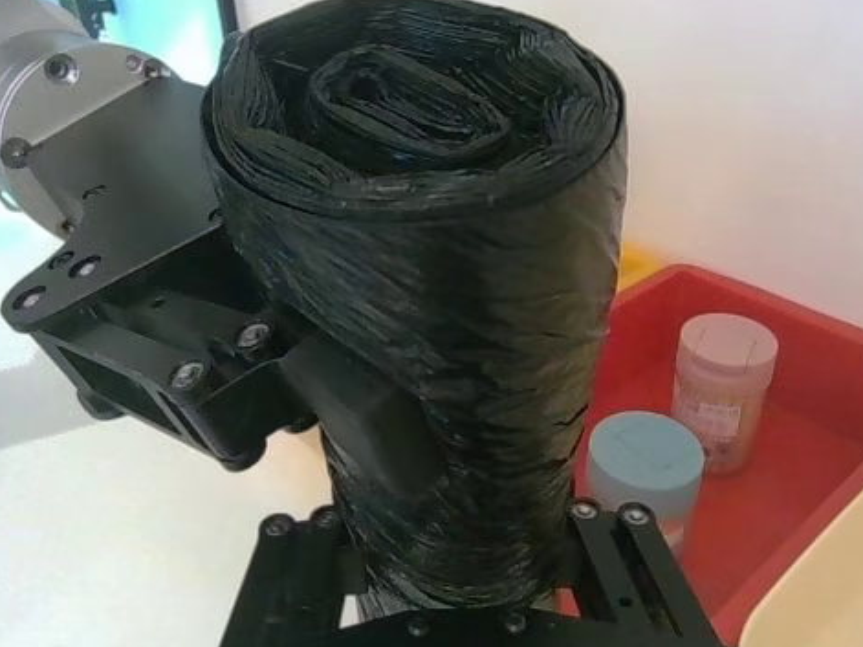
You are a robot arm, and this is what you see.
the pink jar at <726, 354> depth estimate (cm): 37.3
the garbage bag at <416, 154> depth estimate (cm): 9.7
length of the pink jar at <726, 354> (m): 0.087
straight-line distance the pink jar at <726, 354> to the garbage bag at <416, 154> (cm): 32.1
